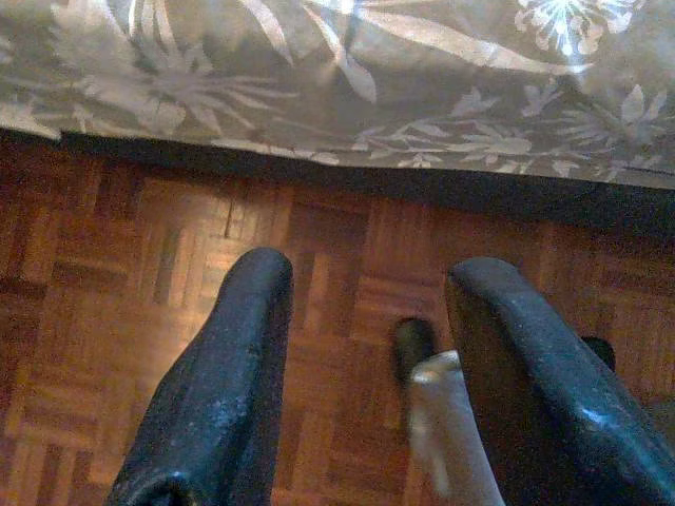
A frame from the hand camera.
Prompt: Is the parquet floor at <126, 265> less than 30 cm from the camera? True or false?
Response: false

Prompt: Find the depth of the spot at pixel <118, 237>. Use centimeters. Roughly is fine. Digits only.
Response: 70

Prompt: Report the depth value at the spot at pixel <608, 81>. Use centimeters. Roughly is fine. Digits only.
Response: 29

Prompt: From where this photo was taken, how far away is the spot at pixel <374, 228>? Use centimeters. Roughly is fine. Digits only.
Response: 69

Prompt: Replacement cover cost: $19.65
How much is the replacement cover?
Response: $19.65

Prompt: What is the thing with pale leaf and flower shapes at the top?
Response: patterned fabric

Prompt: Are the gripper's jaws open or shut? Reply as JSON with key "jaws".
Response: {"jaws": "open"}

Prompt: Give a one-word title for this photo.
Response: Gripper

